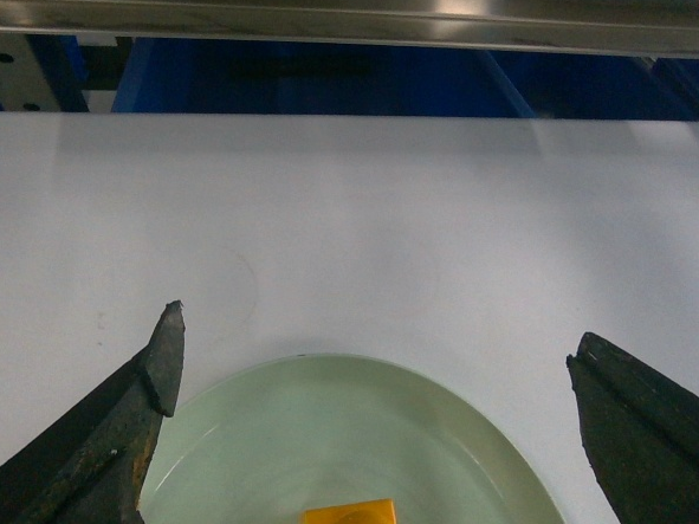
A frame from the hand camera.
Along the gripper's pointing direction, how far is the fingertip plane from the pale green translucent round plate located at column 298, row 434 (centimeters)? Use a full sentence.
Looking down the gripper's axis, the fingertips are behind the pale green translucent round plate located at column 298, row 434 by 5.7 cm.

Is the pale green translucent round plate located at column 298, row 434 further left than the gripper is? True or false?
True.

